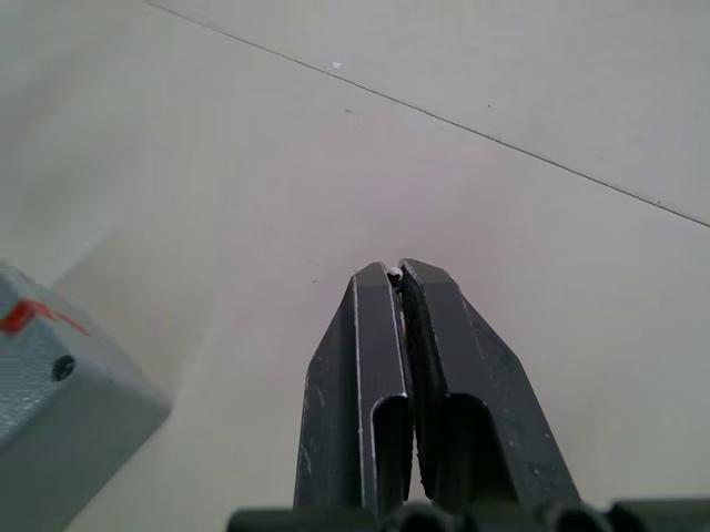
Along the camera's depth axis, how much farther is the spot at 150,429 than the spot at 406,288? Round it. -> Taking the spot at 406,288 as the reference, the spot at 150,429 is farther away by 3in.
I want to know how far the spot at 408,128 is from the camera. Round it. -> By my estimate, the spot at 408,128 is 9in from the camera.
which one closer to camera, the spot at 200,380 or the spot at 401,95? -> From the camera's viewpoint, the closer of the spot at 200,380 and the spot at 401,95 is the spot at 200,380.
